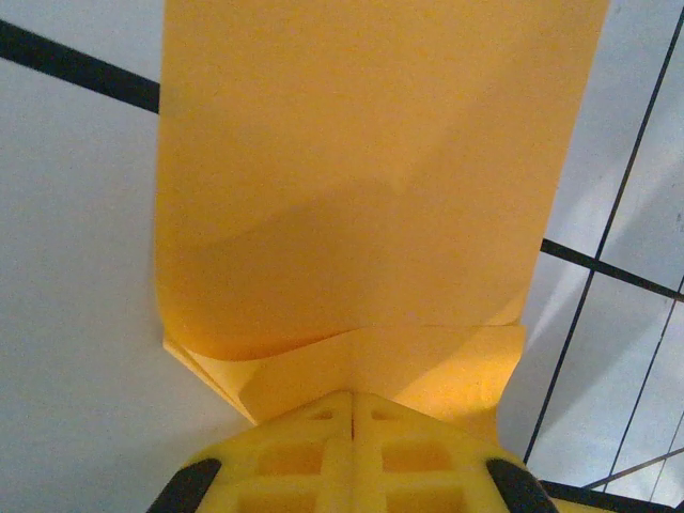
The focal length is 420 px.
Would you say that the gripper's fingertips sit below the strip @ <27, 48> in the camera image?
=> yes
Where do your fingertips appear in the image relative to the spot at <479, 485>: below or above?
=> above
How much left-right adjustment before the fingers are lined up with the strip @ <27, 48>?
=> 38 millimetres to the left
